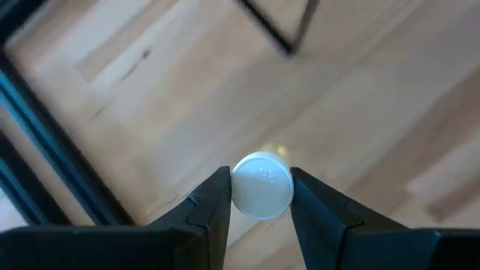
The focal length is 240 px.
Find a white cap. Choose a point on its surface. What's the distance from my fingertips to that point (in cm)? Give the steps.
Where the fingertips would meet: pixel (264, 179), depth ≈ 11.0 cm
White cap: pixel (262, 179), depth ≈ 9.4 cm
Forward = object depth - fingertip depth = 9.4 - 11.0 = -1.6 cm
Right of the fingertips ≈ -0.2 cm
Down from the fingertips ≈ -0.3 cm
Straight-line distance = √(forward² + right² + down²) = √((-1.6)² + (-0.2)² + (-0.3)²) = 1.6 cm
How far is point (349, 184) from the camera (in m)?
0.22
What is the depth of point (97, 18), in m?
0.24
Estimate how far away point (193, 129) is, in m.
0.23
